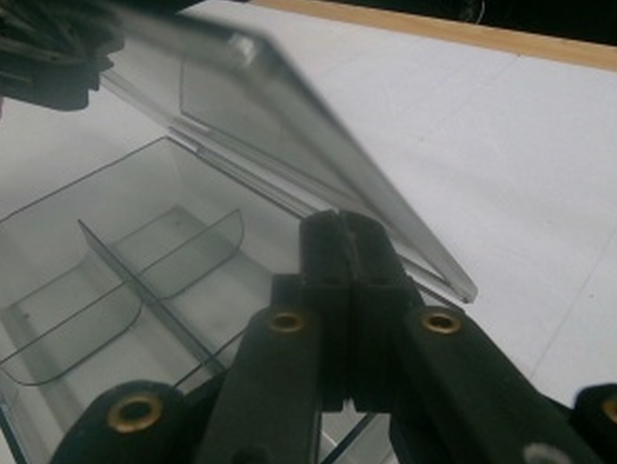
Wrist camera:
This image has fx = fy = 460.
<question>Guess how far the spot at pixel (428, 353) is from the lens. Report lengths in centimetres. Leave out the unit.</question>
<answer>6.5</answer>
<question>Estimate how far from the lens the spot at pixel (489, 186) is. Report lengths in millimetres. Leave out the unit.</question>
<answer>258</answer>
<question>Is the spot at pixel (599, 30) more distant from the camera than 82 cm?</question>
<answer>Yep</answer>
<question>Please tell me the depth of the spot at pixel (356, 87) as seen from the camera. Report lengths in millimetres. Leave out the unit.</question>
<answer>366</answer>
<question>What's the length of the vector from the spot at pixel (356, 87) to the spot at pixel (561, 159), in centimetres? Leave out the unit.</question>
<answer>16.2</answer>
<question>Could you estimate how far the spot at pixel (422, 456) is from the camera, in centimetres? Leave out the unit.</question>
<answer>6.4</answer>
